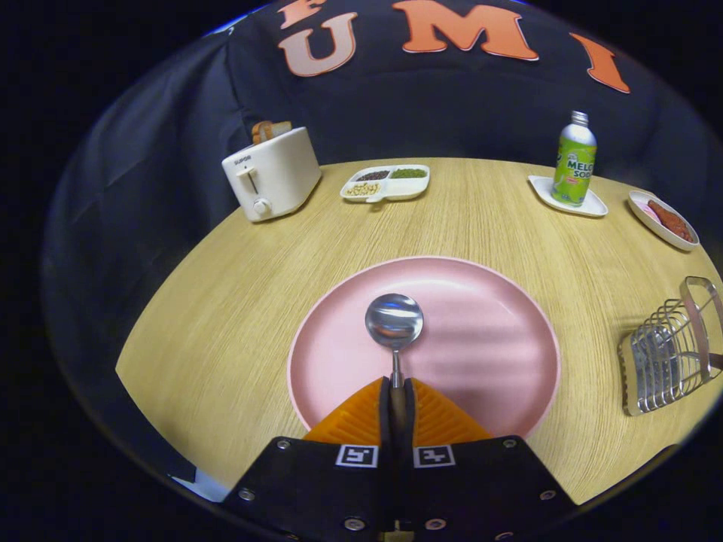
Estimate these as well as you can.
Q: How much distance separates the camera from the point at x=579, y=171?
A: Its depth is about 22.2 centimetres.
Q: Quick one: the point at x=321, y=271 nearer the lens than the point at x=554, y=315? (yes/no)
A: No
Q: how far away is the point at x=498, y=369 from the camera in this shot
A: Maybe 14.3 centimetres.
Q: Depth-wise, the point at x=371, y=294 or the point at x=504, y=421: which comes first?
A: Closer: the point at x=504, y=421
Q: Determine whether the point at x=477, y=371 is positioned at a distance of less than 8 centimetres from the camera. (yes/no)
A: No
